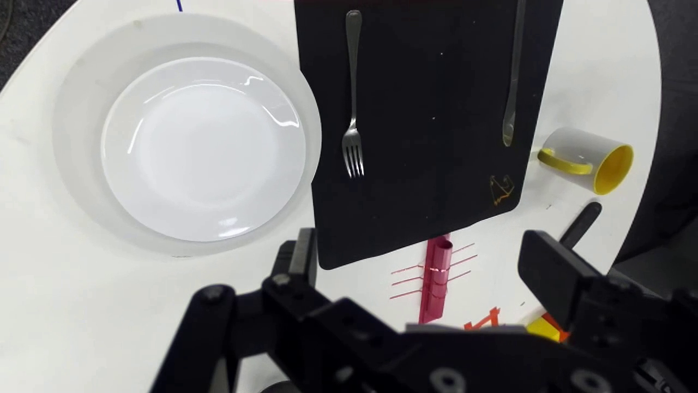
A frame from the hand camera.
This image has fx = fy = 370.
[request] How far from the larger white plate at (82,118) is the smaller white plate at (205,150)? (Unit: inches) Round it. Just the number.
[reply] 4
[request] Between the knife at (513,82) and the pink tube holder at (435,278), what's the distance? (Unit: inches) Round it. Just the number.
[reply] 13
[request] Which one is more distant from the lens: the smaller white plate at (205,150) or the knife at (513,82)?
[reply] knife
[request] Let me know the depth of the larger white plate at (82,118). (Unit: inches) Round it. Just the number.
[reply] 12
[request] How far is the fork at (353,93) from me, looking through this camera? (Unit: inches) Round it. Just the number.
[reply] 17
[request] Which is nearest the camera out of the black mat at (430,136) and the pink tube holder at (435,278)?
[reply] black mat
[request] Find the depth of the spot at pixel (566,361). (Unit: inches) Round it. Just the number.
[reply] 3
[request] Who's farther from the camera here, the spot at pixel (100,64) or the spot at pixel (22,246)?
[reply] spot at pixel (22,246)
